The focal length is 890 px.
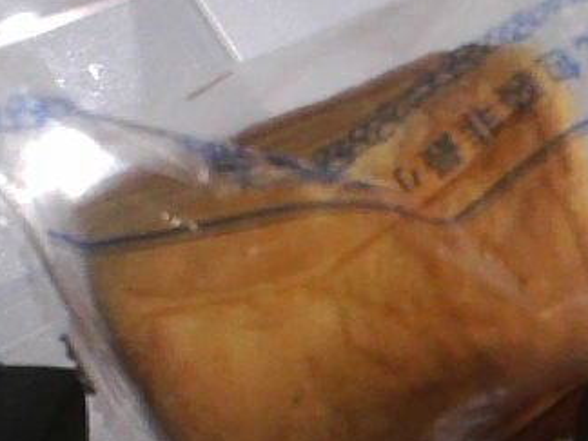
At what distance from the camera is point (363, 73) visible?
0.34m

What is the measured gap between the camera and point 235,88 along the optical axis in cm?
32.3

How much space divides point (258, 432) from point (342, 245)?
2.4 centimetres

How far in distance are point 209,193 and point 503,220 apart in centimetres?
3.8

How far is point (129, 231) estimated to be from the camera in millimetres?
111

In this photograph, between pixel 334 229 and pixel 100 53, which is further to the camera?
pixel 100 53

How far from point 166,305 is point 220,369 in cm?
1.0

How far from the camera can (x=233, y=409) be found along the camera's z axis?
0.330 feet

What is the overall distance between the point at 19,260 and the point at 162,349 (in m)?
0.19

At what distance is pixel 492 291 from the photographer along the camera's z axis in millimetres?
108

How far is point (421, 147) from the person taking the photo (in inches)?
4.65

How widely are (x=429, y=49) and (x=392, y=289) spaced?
10.25 inches

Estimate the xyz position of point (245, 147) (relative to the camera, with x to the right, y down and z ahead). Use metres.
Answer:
(-0.007, -0.010, 0.123)

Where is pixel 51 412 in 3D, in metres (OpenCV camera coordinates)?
(-0.027, 0.021, 0.100)

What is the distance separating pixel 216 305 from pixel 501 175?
42mm

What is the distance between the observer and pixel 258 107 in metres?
0.32

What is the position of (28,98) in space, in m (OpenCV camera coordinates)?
(-0.086, -0.039, 0.296)

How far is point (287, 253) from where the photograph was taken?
0.345 feet

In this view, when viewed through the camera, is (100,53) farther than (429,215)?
Yes

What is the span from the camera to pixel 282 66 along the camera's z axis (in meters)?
0.33

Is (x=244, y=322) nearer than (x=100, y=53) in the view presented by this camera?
Yes
